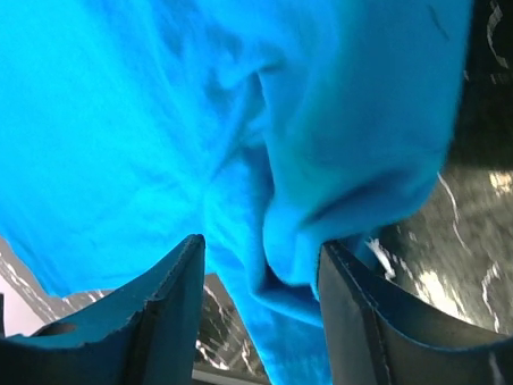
**Looking at this frame, should the TCP go left to align with the cloth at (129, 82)? Write 1 for yes and 0 for no.**
1

**remaining end effector advance to the cloth in cm? A rough figure will do. Tell me briefly.**
Roughly 9 centimetres.

